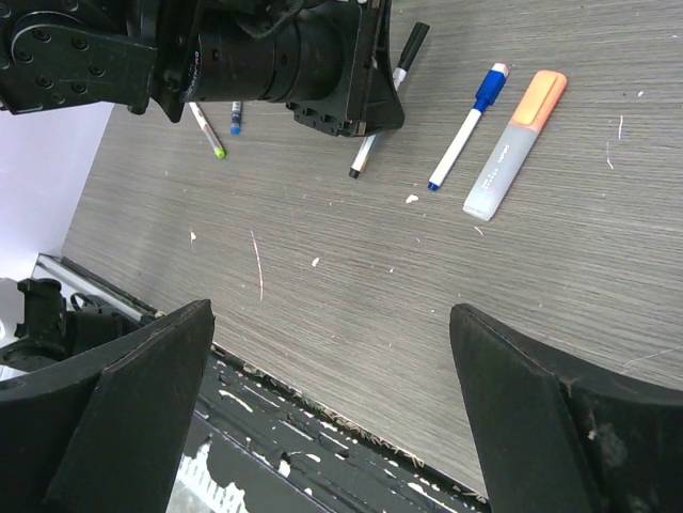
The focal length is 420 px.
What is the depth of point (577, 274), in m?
0.276
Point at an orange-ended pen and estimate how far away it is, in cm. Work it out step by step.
Location: (546, 88)
Edges: (475, 216), (555, 72)
Span in the image = √((555 − 475)² + (216 − 72)²) = 165 px
Real span ≈ 11.5 cm
Depth = focal length × real span ÷ span in the image = 420 × 11.5 ÷ 165 = 29.3 cm
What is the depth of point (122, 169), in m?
0.631
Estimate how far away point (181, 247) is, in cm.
51.2
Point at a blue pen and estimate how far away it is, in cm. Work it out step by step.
Location: (496, 75)
Edges: (434, 190), (503, 65)
Span in the image = √((503 − 434)² + (190 − 65)²) = 143 px
Real span ≈ 10.9 cm
Depth = focal length × real span ÷ span in the image = 420 × 10.9 ÷ 143 = 32.0 cm
